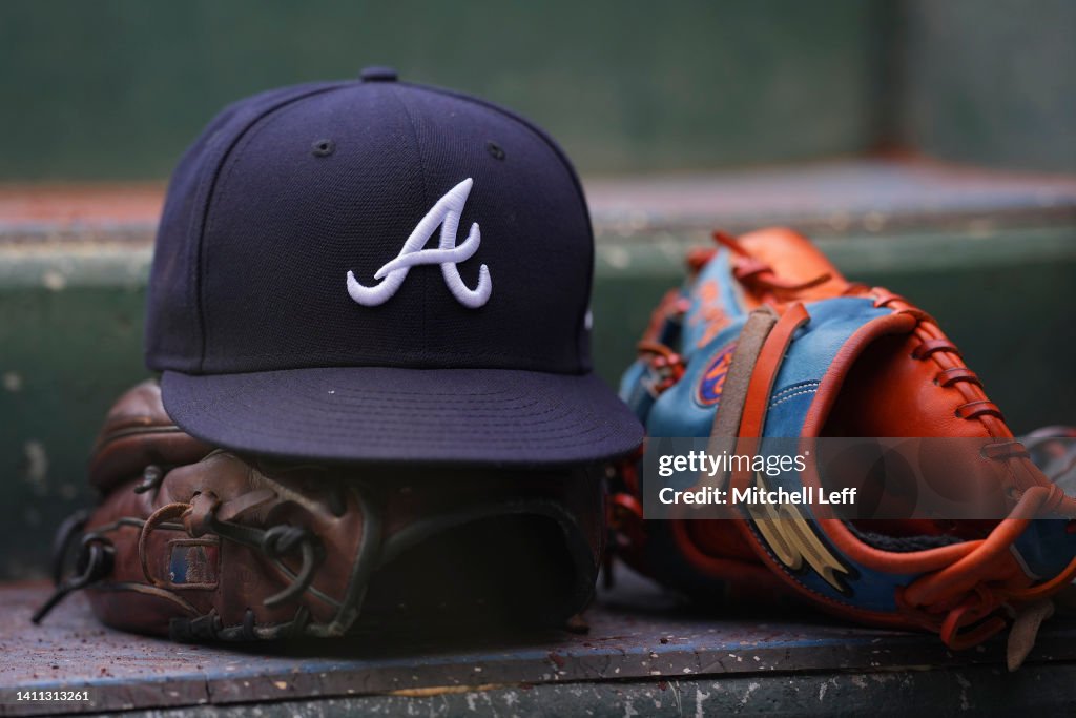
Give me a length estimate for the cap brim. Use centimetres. 18.5
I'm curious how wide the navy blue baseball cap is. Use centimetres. 15.4
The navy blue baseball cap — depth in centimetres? 72.5
